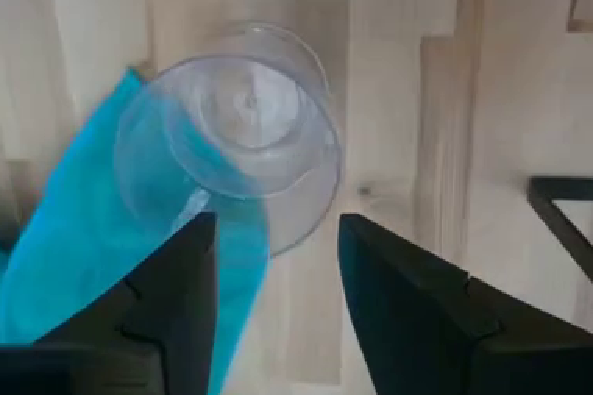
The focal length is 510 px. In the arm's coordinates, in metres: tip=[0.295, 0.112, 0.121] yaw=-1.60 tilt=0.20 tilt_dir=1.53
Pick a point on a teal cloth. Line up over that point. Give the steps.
Teal cloth: pixel (19, 258)
Where the gripper would land: (324, 92)
Error right in the picture ≈ -0.146 m
Error up in the picture ≈ -0.085 m
Picture right, in the arm's axes = (cos(yaw), sin(yaw)) = (cos(-1.60), sin(-1.60)) = (-0.029, -1.000)
Picture up, in the arm's axes = (-sin(yaw), cos(yaw)) = (1.000, -0.029)
Move = error right * picture right + error up * picture up = -0.146 * (-0.029, -1.000) + (-0.085) * (1.000, -0.029) = (-0.081, 0.148) m
Target = tip + move = (0.295, 0.112) + (-0.081, 0.148) = (0.214, 0.260) m
Length of the move = sqrt((-0.081)^2 + 0.148^2) = 0.169 m
Lined up to begin with (within 0.02 m)? 0.169 >= 0.02, so no
